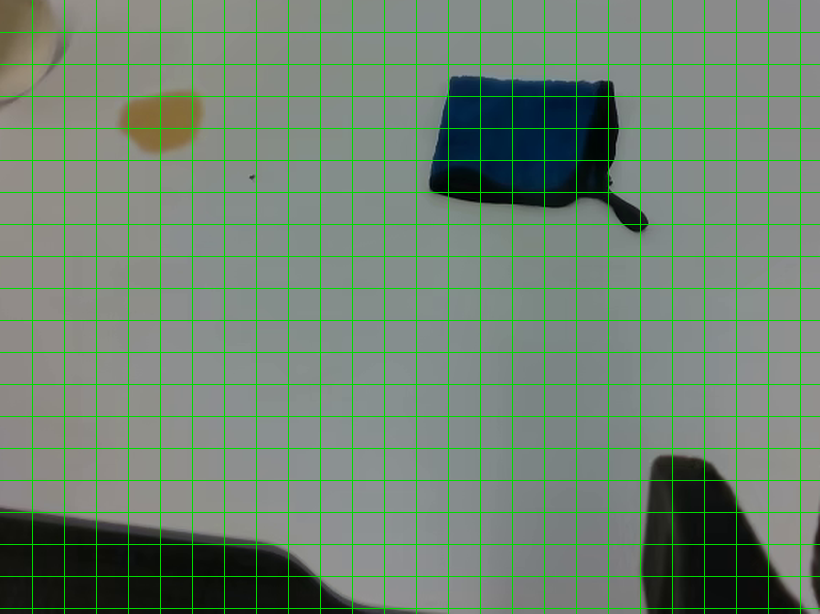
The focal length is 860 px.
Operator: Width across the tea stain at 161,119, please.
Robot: about 2 inches
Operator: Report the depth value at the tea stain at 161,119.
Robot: about 25 inches
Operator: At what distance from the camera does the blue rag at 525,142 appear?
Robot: about 24 inches
